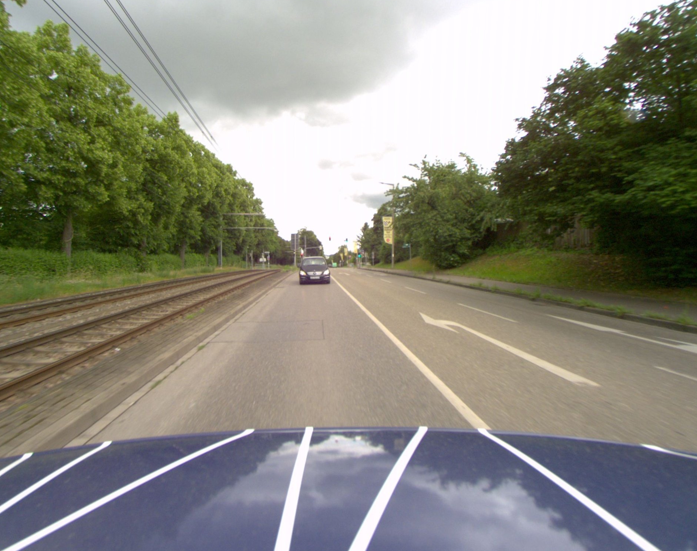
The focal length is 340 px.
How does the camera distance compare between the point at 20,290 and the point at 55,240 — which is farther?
the point at 55,240

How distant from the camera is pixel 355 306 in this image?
10.7 meters

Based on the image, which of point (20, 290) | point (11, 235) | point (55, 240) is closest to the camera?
point (20, 290)

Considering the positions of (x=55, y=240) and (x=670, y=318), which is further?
(x=55, y=240)

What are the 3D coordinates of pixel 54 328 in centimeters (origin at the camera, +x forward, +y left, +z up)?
(764, 735, -133)

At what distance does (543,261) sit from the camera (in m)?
20.0

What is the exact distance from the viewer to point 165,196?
24065mm

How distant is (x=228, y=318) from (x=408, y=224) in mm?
20592

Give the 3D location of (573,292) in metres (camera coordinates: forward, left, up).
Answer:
(14.13, -8.50, -0.62)

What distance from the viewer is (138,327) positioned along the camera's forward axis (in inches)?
317

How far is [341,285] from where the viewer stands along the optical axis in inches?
715

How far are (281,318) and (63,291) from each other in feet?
36.9

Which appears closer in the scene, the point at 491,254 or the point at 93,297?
the point at 93,297

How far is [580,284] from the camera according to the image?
592 inches

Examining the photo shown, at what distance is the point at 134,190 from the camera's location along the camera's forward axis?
2145 cm

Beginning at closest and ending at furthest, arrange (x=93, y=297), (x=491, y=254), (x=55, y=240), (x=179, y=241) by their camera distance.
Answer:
(x=93, y=297)
(x=55, y=240)
(x=491, y=254)
(x=179, y=241)

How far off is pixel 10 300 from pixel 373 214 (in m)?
64.3

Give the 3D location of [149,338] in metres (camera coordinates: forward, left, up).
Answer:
(6.83, 4.29, -1.35)

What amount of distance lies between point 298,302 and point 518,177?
9.35 m

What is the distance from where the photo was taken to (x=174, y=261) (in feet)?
98.0

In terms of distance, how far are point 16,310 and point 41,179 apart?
7.30 meters

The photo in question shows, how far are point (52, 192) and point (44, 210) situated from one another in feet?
18.8

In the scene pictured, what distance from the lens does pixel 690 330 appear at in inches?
304
